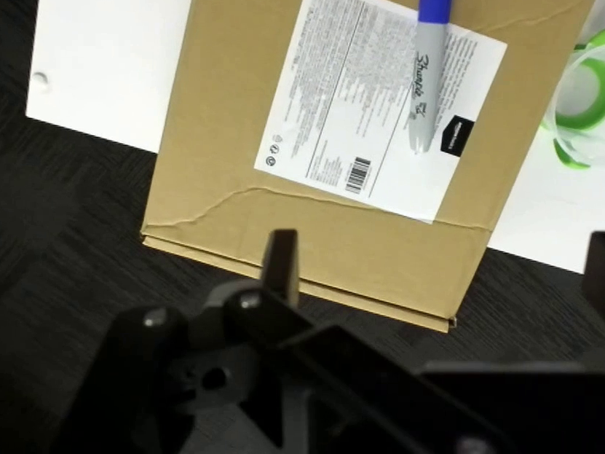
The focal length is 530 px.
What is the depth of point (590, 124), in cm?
45.9
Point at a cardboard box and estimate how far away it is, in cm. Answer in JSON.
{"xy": [389, 263], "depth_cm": 41.2}
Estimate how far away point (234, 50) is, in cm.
35.6
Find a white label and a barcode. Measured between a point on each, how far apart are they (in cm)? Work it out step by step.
White label: pixel (335, 146), depth ≈ 38.2 cm
Barcode: pixel (360, 165), depth ≈ 38.7 cm
Gap across the image ≈ 2.2 cm
Depth gap = 38.7 − 38.2 = 0.5 cm
Distance = √(gap across the image² + depth gap²) = √(2.2² + 0.5²) = 2.3 cm
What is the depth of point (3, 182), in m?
1.148
